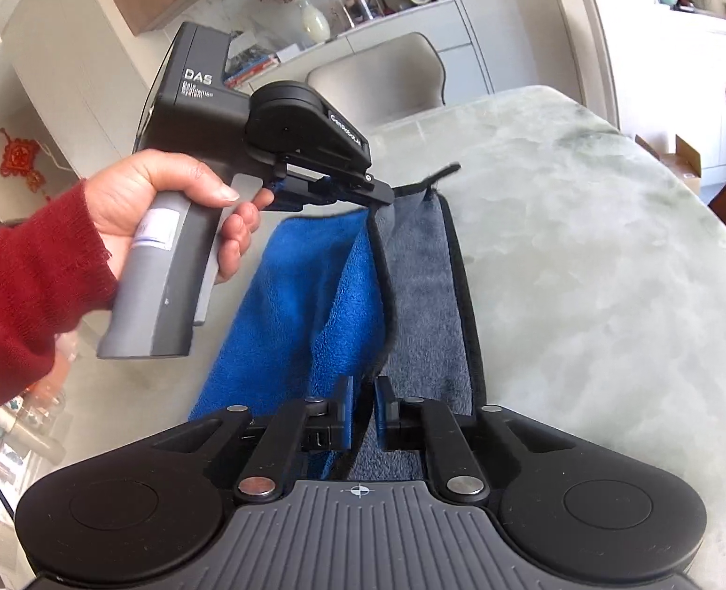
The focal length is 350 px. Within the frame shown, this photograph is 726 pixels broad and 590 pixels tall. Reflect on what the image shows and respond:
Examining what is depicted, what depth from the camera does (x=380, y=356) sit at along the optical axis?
197mm

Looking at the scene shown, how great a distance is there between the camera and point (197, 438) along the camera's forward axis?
0.072 metres

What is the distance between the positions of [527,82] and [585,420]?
1.373 m

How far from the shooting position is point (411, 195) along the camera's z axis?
0.337 m

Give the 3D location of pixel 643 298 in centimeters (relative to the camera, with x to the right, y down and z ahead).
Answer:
(17.0, 0.1, 16.3)

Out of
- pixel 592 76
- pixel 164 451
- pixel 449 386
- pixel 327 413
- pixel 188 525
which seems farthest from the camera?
pixel 592 76

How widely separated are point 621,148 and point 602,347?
0.843ft

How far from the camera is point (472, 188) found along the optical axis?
1.044 feet

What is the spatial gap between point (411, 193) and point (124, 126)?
5.416 ft

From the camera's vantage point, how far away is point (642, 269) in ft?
0.576

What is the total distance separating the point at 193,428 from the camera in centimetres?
7.5

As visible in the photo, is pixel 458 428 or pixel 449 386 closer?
pixel 458 428

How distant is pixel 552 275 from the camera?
207 mm

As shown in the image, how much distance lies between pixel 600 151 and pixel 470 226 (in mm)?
182

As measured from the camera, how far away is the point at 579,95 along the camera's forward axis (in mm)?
1039

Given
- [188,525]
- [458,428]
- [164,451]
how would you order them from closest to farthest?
[188,525] → [164,451] → [458,428]

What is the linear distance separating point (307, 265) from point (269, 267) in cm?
3.9

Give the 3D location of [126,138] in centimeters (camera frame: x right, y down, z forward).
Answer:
(-114.6, -76.5, 129.1)

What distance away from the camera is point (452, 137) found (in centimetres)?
42.6

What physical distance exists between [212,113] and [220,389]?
0.178m

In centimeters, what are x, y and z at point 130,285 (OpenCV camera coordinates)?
(-10.4, -0.5, 13.2)

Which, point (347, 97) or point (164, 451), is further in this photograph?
point (347, 97)

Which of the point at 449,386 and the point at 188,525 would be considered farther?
the point at 449,386
